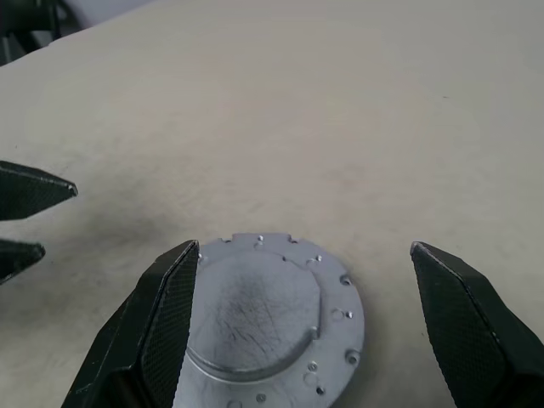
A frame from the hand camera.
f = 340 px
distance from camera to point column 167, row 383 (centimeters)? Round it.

7

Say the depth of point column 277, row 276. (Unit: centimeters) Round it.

13

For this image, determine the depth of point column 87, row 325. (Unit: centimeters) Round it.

17

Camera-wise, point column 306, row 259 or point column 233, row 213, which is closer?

point column 306, row 259

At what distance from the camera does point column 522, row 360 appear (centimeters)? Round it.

6

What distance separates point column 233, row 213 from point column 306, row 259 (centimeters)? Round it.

8

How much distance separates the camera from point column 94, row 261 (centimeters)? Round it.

20

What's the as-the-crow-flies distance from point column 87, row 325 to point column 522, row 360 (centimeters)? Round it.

18

